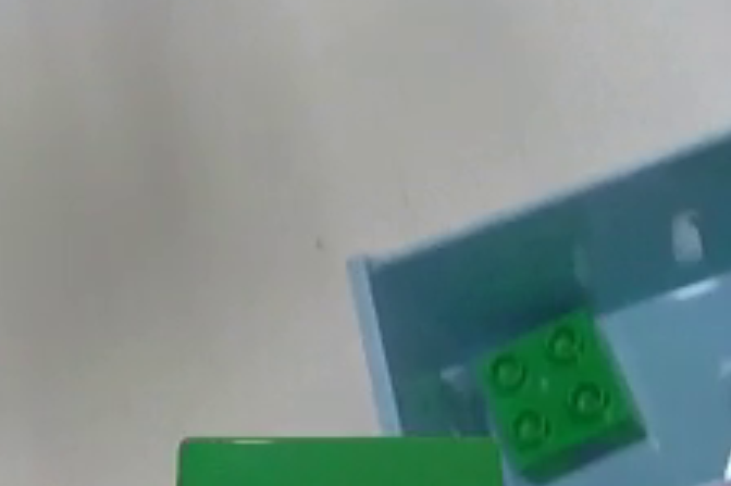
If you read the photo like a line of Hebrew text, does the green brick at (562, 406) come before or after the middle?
before
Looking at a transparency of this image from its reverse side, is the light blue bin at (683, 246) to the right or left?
left
